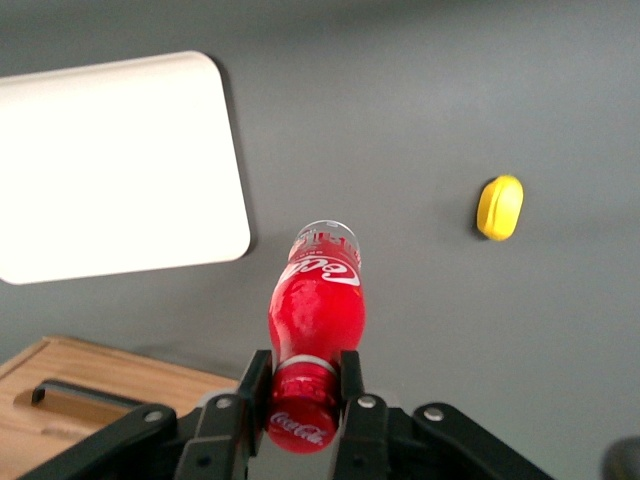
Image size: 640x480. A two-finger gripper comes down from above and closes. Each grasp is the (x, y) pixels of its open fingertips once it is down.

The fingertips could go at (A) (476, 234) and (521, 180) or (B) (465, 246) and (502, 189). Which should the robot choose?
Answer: A

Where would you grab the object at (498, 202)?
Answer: [[466, 204], [522, 211]]

